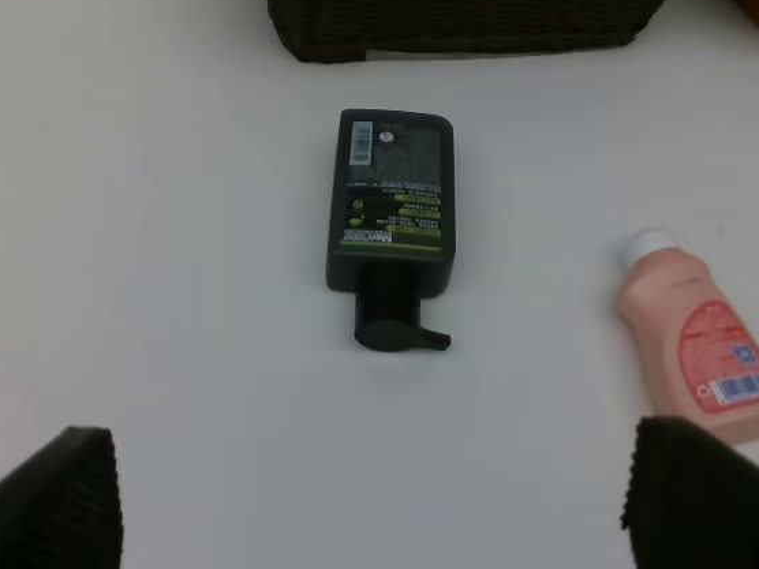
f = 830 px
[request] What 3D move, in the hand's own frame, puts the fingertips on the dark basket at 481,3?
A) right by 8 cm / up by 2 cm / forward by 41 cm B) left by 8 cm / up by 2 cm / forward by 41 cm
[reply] A
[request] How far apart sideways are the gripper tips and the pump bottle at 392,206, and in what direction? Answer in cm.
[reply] Right by 2 cm
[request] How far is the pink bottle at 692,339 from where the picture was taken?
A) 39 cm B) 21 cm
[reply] A
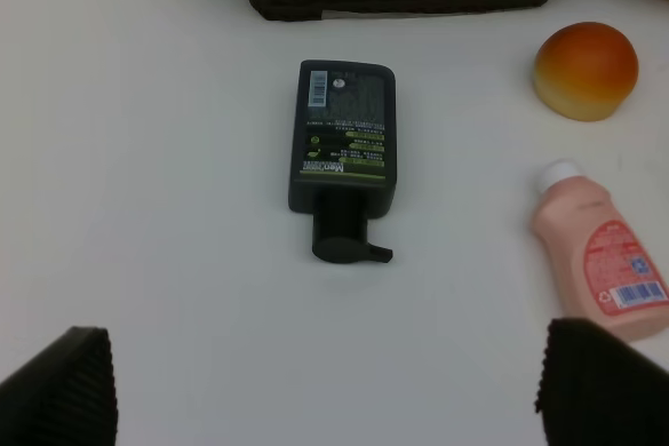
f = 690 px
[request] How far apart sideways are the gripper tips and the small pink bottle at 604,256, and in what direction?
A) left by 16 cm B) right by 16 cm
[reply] B
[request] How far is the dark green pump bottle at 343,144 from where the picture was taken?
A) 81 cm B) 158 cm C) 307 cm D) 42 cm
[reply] D
